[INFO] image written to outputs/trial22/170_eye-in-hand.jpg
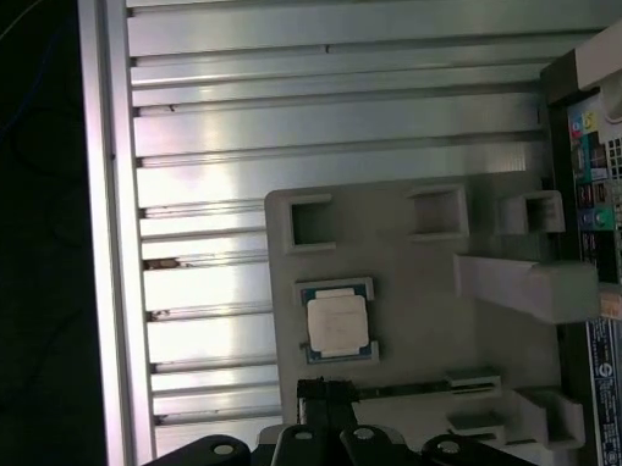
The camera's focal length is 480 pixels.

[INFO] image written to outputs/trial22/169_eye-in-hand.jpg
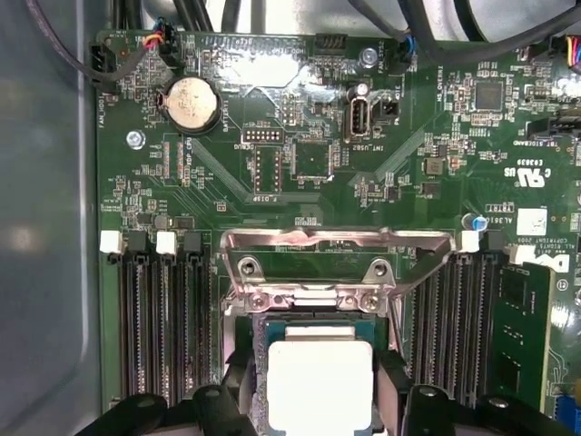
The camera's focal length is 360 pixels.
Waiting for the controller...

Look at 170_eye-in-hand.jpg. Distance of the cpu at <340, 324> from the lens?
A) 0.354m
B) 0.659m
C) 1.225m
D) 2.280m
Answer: A)
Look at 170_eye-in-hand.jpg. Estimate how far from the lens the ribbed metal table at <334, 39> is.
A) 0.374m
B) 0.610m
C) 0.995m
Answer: A)
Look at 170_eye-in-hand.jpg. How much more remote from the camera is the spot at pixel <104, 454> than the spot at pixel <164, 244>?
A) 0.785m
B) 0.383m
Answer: A)
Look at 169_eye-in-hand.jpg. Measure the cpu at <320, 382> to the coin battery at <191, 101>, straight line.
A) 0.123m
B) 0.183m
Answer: A)
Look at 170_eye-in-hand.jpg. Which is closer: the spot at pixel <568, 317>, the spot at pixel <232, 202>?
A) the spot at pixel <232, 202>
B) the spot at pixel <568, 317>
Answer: B)
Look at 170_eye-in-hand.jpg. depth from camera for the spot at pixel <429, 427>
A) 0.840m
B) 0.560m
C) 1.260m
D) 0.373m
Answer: D)
